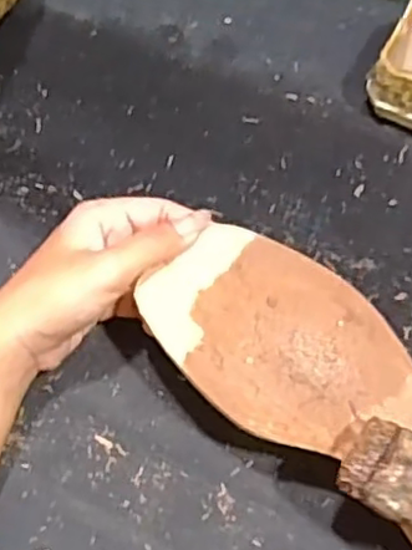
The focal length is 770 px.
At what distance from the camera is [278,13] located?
0.50 m

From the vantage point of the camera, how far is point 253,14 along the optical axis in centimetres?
49.5

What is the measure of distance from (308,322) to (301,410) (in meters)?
0.04

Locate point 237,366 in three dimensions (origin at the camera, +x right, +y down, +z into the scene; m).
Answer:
(0.013, 0.041, 0.350)

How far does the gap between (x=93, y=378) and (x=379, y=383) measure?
0.14 m

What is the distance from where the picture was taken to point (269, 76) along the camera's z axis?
479 millimetres

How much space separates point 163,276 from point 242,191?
0.460 ft

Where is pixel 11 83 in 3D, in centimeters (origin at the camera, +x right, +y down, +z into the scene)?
(-13.2, -12.9, 51.0)

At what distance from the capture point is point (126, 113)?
496 mm

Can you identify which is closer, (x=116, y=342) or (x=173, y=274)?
(x=173, y=274)

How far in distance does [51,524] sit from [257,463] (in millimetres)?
105

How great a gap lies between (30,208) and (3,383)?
136 millimetres

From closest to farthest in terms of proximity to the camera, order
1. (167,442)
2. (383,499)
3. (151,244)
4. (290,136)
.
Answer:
(383,499)
(151,244)
(167,442)
(290,136)

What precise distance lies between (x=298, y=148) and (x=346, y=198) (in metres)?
0.04

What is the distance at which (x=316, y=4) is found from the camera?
0.50 metres

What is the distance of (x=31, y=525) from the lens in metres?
0.37

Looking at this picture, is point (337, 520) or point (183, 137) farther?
point (183, 137)

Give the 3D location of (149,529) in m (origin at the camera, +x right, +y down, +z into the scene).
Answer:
(-0.028, 0.124, 0.373)

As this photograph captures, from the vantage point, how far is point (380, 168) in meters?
0.47

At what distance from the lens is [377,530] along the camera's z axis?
379 millimetres

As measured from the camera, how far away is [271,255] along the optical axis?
1.213 ft

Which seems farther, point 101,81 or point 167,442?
point 101,81

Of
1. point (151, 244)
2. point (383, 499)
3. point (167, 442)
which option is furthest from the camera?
point (167, 442)
